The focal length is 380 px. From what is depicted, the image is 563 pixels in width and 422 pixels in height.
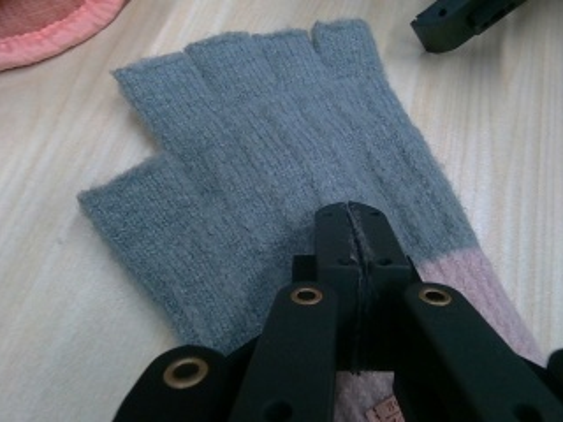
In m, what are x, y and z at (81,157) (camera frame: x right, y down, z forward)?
(-0.062, -0.017, 0.125)

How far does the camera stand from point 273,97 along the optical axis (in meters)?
0.133

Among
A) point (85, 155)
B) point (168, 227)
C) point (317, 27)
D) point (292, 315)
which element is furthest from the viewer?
point (317, 27)

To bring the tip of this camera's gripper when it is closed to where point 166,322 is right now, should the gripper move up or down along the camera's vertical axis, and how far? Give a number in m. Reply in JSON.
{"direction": "down", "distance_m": 0.023}

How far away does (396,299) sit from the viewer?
0.239 ft

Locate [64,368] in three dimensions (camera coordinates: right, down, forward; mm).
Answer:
(-55, 40, 101)

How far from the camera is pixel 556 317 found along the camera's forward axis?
0.387 feet

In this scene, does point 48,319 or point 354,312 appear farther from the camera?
point 48,319

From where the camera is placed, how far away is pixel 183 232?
0.096 m

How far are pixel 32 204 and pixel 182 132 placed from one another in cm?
4.8

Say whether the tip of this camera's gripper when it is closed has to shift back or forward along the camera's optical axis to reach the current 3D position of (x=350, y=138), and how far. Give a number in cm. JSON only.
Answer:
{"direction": "forward", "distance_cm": 1.9}

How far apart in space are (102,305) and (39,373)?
0.021m

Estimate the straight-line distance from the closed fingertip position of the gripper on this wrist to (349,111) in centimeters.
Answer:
4.9

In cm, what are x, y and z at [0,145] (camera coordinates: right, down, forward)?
(-8.6, -2.0, 12.4)

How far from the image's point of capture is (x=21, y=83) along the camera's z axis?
0.134 meters

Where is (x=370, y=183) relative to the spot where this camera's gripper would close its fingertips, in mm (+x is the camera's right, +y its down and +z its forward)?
(8, -16, 2)

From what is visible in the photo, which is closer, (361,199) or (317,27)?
(361,199)

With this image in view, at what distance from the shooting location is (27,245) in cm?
11.3

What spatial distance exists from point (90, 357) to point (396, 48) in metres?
0.157

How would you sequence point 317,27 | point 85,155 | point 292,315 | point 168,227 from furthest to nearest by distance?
point 317,27
point 85,155
point 168,227
point 292,315

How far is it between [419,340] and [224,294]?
0.047 meters

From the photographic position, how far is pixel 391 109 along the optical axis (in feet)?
0.453

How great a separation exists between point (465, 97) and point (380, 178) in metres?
0.066

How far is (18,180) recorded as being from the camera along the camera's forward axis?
120 mm

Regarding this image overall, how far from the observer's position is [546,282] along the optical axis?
0.122 m

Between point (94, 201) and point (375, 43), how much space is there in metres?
0.118
